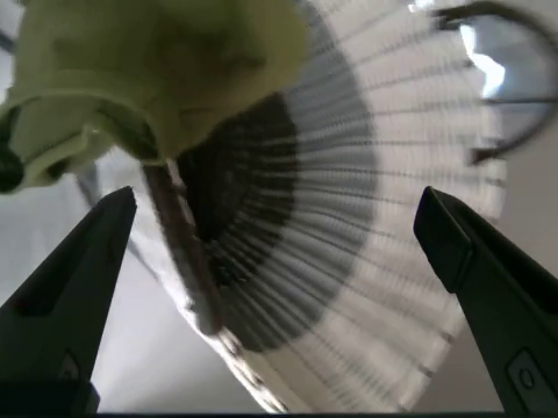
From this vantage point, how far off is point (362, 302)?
It's 46.5 cm away.
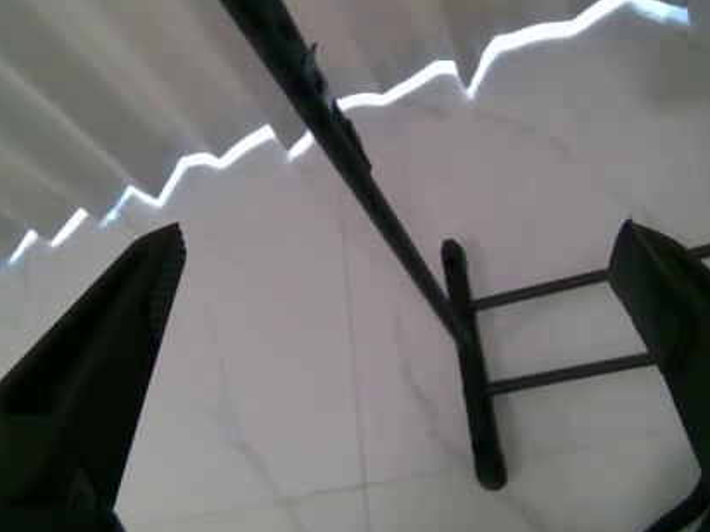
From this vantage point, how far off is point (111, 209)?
It's 143.2 cm away.
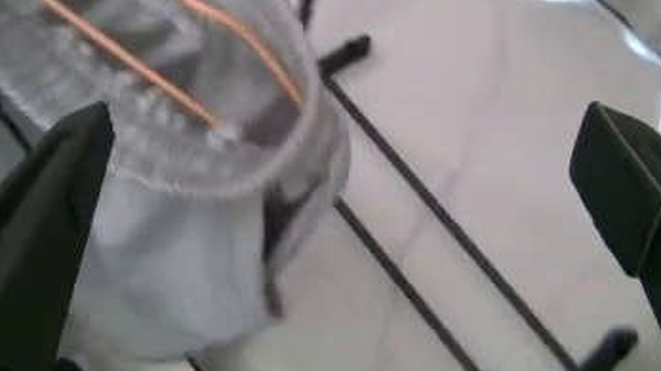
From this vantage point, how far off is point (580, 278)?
It's 113.8 cm away.
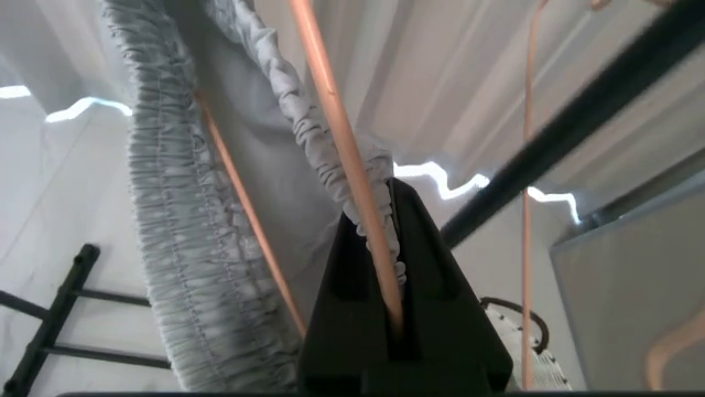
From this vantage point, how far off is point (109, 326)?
It's 93.1 cm away.
